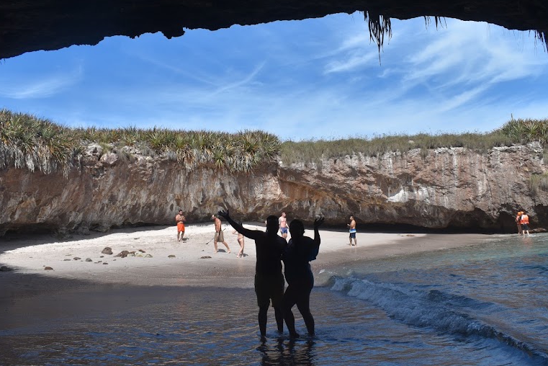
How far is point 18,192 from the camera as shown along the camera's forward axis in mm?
17225

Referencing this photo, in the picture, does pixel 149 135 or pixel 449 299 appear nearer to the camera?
pixel 449 299

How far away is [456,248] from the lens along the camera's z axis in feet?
58.3

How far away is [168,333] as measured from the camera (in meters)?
6.37

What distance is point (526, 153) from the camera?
2289 centimetres

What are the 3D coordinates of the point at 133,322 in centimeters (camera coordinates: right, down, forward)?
(-198, 196, 709)

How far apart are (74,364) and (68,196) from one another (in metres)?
15.1

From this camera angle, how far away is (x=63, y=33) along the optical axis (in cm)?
555

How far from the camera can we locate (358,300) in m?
8.94

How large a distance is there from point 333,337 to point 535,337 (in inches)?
90.1

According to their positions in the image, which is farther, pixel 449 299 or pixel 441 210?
pixel 441 210

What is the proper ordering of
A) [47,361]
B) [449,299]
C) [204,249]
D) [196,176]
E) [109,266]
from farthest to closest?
[196,176]
[204,249]
[109,266]
[449,299]
[47,361]

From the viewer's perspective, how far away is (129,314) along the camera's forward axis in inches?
304

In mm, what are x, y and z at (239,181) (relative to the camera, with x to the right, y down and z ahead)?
(-1604, -52, 23287)

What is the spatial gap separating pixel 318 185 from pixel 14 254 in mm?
13121

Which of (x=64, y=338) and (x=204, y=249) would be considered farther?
(x=204, y=249)

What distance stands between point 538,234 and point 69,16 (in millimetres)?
21975

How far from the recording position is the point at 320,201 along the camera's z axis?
2450cm

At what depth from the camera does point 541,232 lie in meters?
23.0

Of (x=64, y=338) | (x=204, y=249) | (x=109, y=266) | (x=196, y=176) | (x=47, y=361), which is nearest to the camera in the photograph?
(x=47, y=361)

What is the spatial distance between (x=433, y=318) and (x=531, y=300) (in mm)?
2063

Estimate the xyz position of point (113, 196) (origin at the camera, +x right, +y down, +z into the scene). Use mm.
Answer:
(-6480, 536, 20309)

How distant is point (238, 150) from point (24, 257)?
33.8 feet
